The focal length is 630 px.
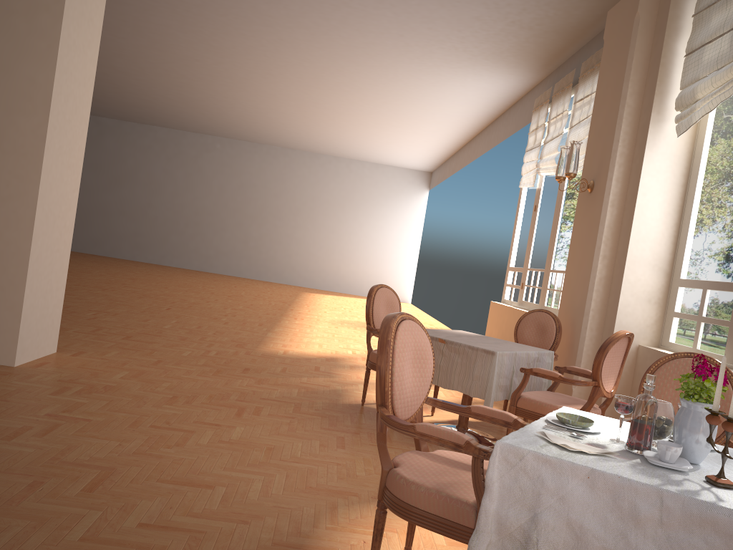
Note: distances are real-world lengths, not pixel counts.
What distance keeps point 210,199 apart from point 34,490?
1693 cm

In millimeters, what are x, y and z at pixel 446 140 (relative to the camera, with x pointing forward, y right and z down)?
(14158, 1780, -3166)

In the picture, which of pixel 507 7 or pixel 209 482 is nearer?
pixel 209 482

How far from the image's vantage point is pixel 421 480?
202cm

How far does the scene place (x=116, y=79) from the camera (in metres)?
13.3

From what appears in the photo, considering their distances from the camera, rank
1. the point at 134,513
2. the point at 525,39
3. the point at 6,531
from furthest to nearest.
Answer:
1. the point at 525,39
2. the point at 134,513
3. the point at 6,531

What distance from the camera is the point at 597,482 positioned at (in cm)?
156

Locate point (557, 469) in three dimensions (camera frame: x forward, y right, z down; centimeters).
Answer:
(161, 48, 47)

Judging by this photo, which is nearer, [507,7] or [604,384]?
[604,384]

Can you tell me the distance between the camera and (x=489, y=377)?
381cm

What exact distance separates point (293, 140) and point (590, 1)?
462 inches

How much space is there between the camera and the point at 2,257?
4.30m

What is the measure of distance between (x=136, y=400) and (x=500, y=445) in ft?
9.63

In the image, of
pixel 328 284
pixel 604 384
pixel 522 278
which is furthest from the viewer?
pixel 328 284

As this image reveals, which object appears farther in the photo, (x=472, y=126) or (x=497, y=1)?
(x=472, y=126)

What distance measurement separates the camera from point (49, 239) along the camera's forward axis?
15.0 ft

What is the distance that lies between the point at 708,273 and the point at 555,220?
316 cm

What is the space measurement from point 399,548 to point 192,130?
691 inches

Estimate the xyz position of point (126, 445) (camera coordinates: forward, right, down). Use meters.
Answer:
(3.17, -1.20, 0.81)

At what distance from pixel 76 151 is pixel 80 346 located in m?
1.64

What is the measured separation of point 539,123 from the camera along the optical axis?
8.34 metres

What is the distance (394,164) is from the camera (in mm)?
18660

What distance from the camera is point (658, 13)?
4675 millimetres
